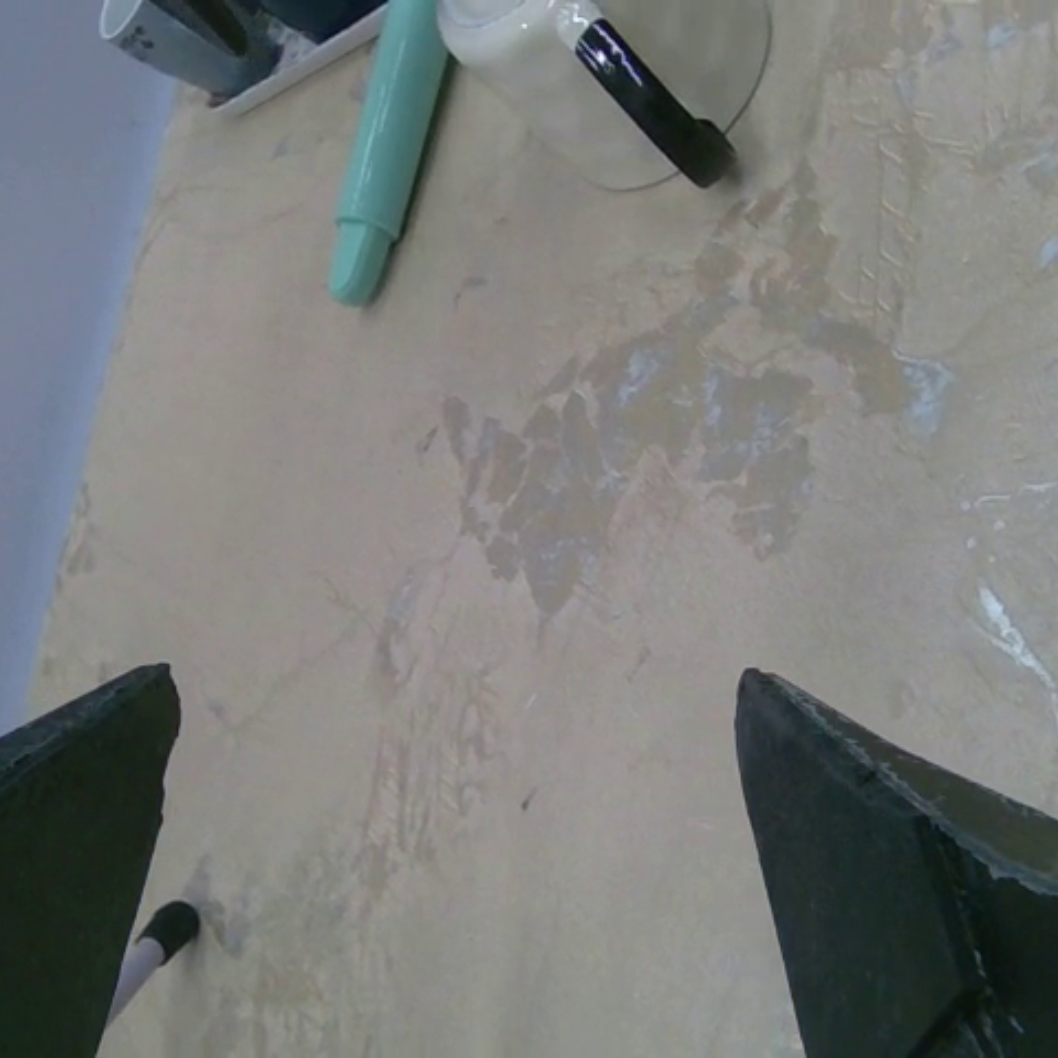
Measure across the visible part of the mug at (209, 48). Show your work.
Real span: about 9.2 cm
Edge pixels: (120, 48), (278, 48)
Span in the image = 278 - 120 = 158 px
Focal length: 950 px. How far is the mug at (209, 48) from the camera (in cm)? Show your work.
Depth = focal length * real span / span in the image = 950 * 9.2 / 158 = 55.3 cm
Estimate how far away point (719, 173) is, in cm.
31.2
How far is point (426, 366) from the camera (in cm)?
41.6
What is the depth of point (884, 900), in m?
0.092
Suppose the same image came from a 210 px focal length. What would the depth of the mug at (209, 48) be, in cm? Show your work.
Depth = focal length * real span / span in the image = 210 * 9.2 / 158 = 12.2 cm
